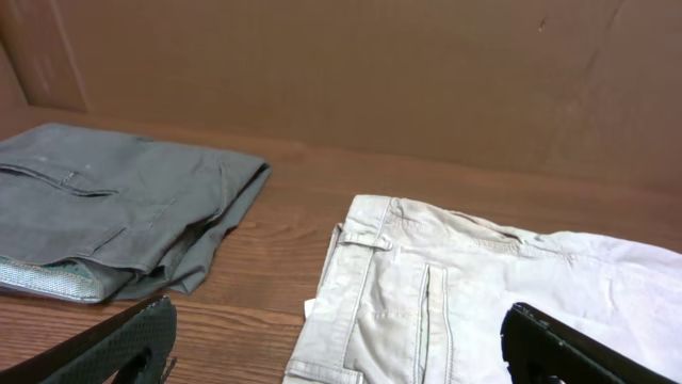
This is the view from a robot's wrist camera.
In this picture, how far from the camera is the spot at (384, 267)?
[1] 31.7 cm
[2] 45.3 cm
1

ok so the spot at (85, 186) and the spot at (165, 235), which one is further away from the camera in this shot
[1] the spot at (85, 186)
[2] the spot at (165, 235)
1

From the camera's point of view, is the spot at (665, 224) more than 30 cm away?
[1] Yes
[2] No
1

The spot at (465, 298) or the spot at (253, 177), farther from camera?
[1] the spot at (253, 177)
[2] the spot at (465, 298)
1

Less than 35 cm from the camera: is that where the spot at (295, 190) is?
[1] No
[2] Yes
1

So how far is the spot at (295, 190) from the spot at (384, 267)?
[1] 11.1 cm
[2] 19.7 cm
2

